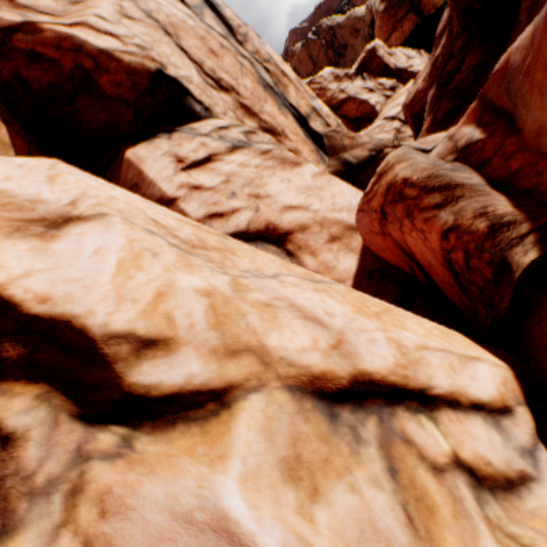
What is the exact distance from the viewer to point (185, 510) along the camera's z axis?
8.73 feet

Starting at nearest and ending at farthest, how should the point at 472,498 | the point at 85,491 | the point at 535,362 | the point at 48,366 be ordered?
the point at 85,491
the point at 472,498
the point at 48,366
the point at 535,362

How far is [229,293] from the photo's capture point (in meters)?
4.97

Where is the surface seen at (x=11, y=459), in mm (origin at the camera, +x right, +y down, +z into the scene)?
(-1839, 1319, 3077)

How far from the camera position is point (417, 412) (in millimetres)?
3902

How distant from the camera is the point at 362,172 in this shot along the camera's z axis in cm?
2035

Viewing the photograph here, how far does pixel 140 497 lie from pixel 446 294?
21.8ft

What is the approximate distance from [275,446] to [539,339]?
319 cm

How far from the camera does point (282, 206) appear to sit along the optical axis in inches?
434

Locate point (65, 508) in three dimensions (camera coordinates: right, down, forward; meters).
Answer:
(-1.26, 1.43, 2.60)

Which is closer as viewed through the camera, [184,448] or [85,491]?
[85,491]

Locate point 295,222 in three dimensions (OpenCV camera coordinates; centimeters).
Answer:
(57, -118, 1054)

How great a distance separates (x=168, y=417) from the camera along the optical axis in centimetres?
357

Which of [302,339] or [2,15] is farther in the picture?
[2,15]

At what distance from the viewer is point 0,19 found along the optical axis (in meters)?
13.0

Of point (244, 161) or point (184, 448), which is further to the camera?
point (244, 161)

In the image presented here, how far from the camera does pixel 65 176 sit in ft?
22.6

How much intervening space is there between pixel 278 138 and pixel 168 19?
5583mm

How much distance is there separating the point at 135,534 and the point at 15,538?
30.8 inches

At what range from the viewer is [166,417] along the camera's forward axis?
11.7 ft

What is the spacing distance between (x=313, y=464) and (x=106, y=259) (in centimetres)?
332

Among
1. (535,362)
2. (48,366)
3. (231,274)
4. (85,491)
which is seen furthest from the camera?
(231,274)

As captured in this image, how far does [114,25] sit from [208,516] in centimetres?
1551
